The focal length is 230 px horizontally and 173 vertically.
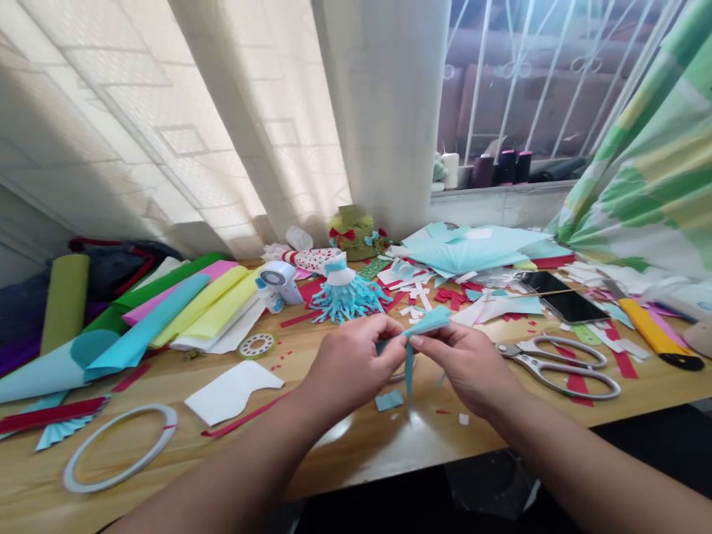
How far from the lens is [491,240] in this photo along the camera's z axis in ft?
1.853

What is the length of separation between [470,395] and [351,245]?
476 mm

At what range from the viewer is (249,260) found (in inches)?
27.85

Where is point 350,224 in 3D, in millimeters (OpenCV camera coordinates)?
(-10, -143, 589)

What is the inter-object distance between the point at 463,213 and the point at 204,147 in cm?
65.2

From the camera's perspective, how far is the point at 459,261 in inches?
19.39

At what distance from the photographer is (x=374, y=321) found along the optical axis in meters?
0.210

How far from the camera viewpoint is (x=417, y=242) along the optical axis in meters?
0.612

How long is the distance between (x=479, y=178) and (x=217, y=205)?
0.666 metres

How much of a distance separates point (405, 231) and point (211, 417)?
0.606 meters

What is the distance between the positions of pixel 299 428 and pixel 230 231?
22.77 inches

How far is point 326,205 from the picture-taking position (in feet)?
1.969

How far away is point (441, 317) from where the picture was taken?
214 mm

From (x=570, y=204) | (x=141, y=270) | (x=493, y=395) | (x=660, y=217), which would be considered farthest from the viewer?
(x=141, y=270)

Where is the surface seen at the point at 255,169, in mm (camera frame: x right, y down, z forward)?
(-194, -255, 486)

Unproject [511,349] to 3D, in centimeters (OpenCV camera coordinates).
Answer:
(22.7, 16.1, 31.3)

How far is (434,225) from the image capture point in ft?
2.181

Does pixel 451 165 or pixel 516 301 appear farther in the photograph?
pixel 451 165

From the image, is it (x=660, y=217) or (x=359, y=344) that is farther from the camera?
(x=660, y=217)

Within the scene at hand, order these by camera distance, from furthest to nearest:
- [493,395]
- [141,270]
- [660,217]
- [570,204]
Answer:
[141,270]
[570,204]
[660,217]
[493,395]

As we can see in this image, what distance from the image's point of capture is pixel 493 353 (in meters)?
0.190

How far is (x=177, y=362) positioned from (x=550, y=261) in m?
0.795

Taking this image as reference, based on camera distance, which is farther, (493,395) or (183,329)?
(183,329)
